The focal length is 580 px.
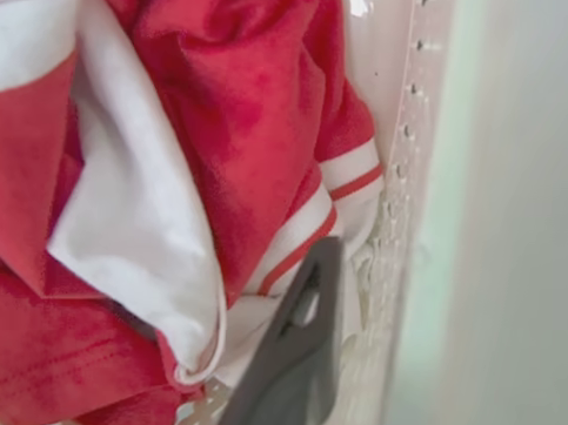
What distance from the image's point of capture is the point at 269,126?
0.528 ft

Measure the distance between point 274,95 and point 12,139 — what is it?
65 mm

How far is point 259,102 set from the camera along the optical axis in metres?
0.158

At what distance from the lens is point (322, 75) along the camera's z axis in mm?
172

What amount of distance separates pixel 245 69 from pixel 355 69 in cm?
4.8

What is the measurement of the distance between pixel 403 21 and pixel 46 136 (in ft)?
0.357

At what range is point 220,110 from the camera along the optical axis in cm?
16.0

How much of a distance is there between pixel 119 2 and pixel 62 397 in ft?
0.402

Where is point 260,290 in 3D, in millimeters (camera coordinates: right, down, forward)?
(-7, 24, 180)

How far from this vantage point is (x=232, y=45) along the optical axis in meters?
0.153

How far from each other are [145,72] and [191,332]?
7.1 cm

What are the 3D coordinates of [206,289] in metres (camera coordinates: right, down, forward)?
(-0.021, 0.021, 0.166)

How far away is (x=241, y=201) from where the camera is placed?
16.9cm

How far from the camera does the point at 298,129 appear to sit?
0.539 ft

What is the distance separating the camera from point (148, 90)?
0.157m

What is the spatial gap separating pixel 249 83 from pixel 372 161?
0.049m

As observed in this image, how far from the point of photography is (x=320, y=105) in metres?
0.172

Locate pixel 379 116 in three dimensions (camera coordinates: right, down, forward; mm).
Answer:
(32, -32, 191)
